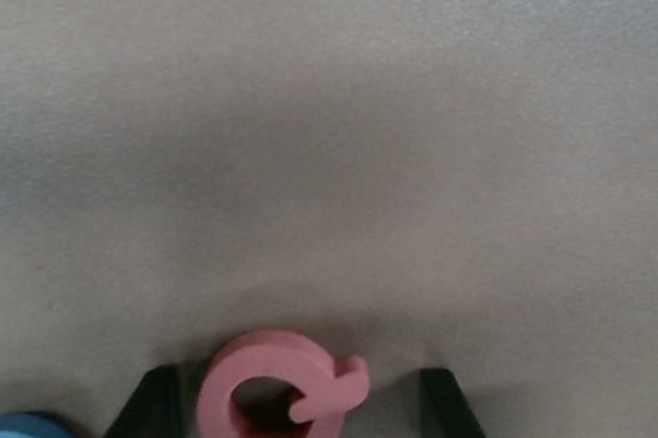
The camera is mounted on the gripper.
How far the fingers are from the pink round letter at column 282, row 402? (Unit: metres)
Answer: Close to 0.012 metres.
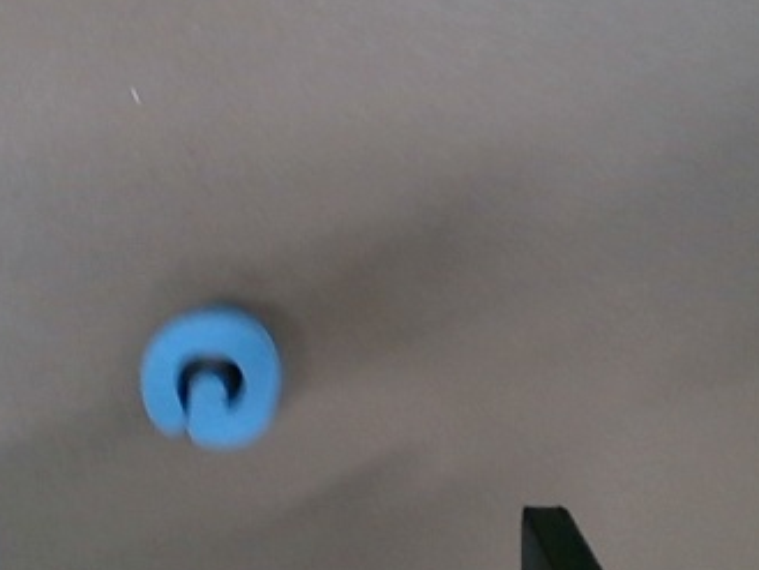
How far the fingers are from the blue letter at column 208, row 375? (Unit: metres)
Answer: Close to 0.046 metres.
